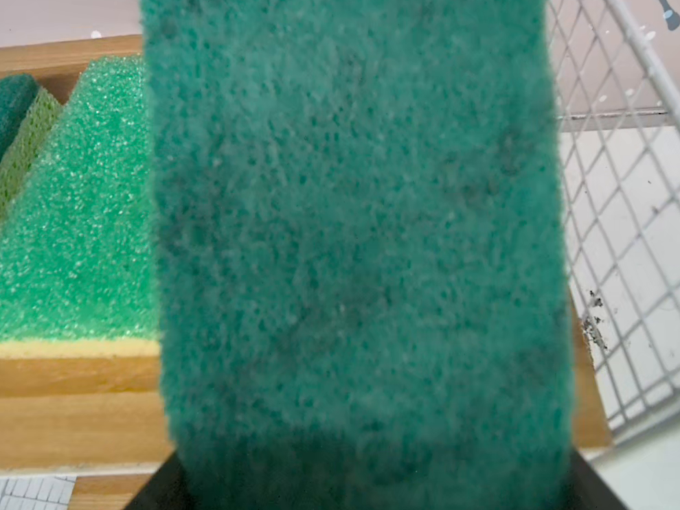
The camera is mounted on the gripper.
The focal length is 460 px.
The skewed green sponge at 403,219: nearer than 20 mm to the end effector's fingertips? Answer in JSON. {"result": false}
